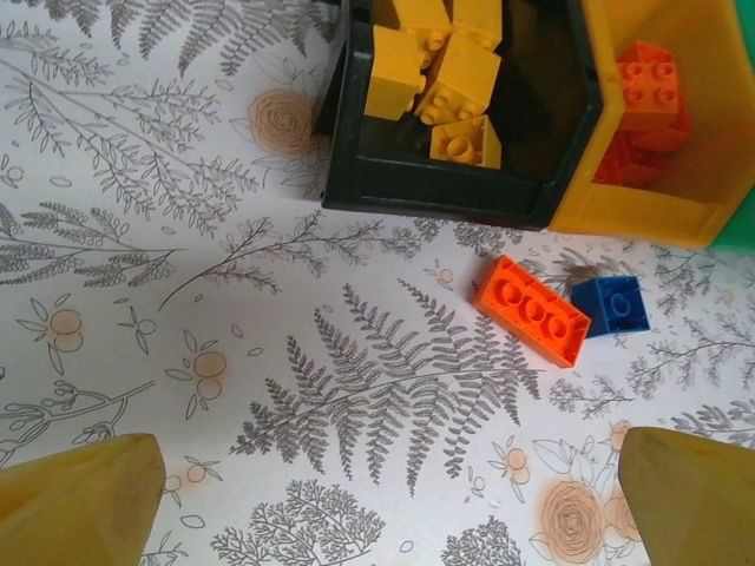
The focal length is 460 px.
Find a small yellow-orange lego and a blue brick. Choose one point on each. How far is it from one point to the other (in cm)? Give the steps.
Small yellow-orange lego: pixel (463, 73), depth ≈ 24.4 cm
Blue brick: pixel (609, 300), depth ≈ 25.4 cm
Offset across the image ≈ 14.7 cm
Depth offset = 25.4 - 24.4 = 1.0 cm
Total distance = sqrt(offset across the image^2 + depth offset^2) = sqrt(14.7^2 + 1.0^2) = 14.7 cm
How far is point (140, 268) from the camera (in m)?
0.197
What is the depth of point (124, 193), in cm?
20.3
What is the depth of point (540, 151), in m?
0.235
